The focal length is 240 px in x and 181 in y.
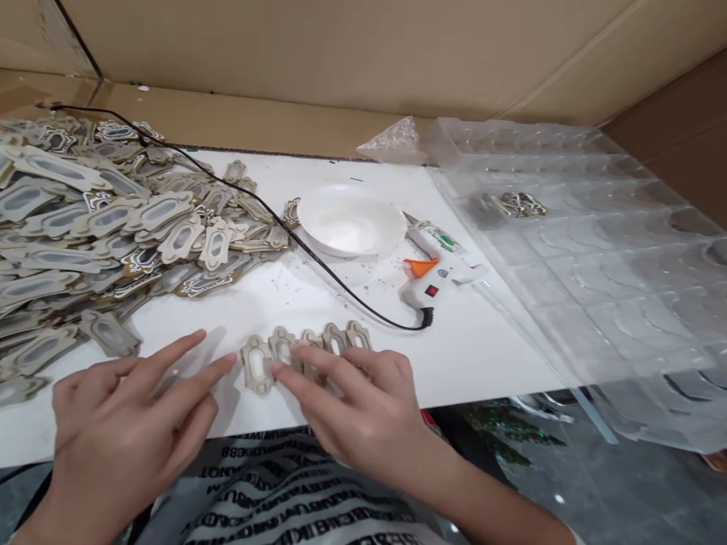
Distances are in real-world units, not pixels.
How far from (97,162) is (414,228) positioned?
31.6 cm

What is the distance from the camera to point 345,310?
24.9 centimetres

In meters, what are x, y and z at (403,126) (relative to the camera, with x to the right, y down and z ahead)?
(0.056, -0.288, 0.377)

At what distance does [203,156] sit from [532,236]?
0.46 meters

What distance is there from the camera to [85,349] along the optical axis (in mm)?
143

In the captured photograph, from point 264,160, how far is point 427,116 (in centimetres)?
33.2

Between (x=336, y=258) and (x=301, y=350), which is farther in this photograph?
(x=336, y=258)

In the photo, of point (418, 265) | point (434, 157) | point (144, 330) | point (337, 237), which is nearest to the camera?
point (144, 330)

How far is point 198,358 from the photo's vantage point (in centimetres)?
17.4

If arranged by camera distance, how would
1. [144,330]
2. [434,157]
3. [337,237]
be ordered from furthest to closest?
[434,157]
[337,237]
[144,330]

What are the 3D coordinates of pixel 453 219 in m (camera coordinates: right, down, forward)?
(0.120, -0.099, 0.382)

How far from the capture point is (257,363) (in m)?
0.19

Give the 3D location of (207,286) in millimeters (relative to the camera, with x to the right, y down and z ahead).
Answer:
(-139, 18, 188)

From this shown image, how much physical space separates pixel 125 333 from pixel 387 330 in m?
0.24

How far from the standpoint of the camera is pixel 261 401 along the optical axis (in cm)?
18.1

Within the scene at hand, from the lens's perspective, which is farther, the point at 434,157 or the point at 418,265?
the point at 434,157

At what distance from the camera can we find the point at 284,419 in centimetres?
18.4

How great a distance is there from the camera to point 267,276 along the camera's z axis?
0.23 meters

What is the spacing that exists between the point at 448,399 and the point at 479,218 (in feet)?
0.99

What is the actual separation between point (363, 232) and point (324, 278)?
8.4 cm

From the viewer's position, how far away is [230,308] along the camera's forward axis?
0.660 ft

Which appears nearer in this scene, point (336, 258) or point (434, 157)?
point (336, 258)

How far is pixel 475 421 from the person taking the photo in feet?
3.09
